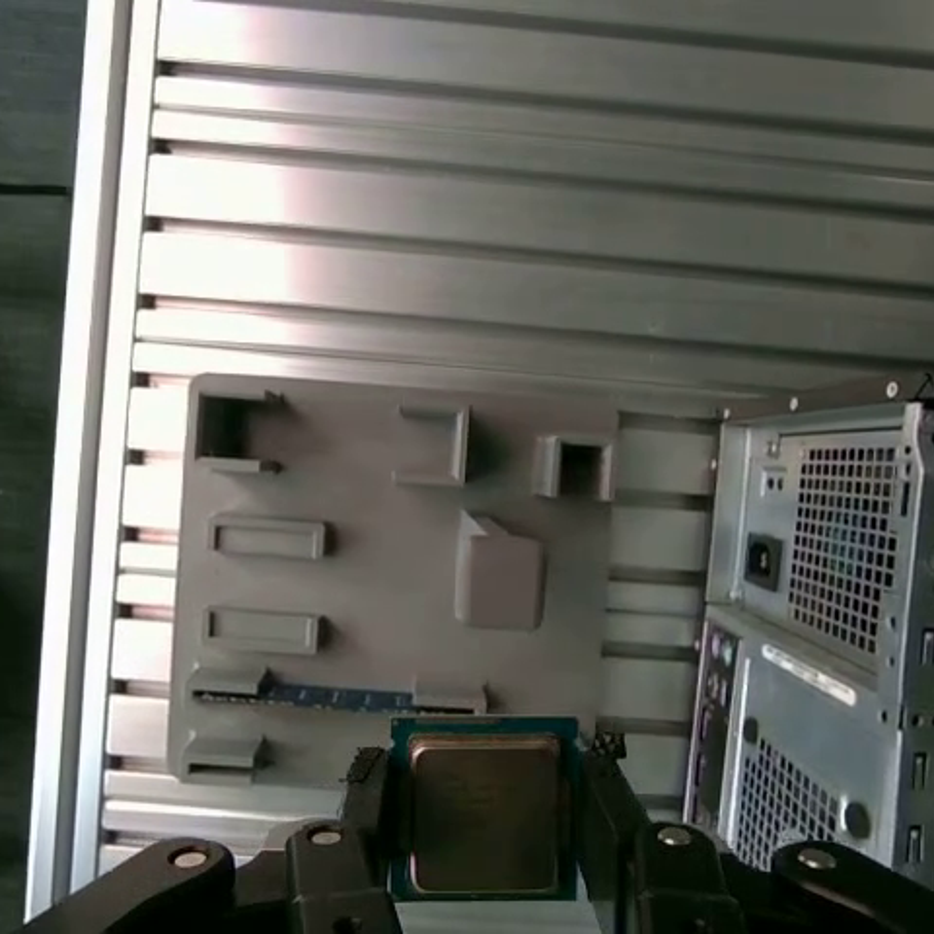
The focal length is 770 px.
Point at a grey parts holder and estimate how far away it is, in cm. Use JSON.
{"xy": [382, 563], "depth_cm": 39.1}
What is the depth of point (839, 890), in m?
0.101
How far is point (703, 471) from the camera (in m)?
0.400
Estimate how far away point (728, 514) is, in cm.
38.9
